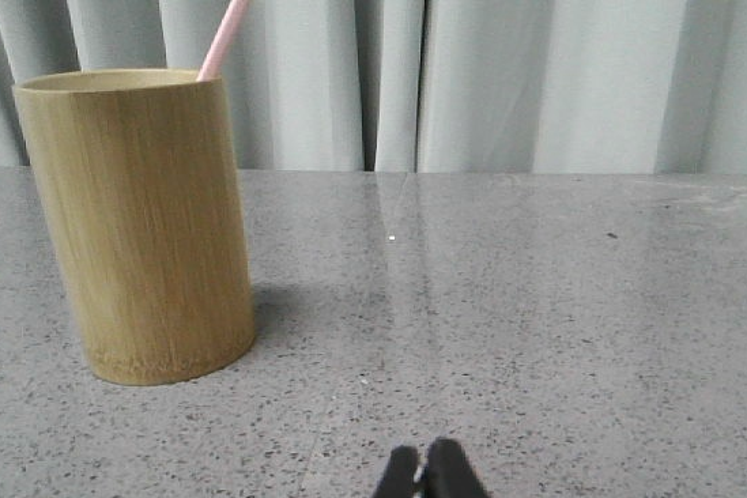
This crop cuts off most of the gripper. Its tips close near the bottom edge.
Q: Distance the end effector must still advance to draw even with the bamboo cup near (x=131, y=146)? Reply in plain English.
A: In the pointing direction, the distance still to close between the jaws and the bamboo cup near (x=131, y=146) is 0.164 m.
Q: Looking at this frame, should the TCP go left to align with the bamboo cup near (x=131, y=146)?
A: yes
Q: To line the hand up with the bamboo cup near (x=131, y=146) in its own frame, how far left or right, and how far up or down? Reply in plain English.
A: The alignment correction needed for the bamboo cup near (x=131, y=146) in the gripper's frame is 0.116 m to the left and 0.039 m up.
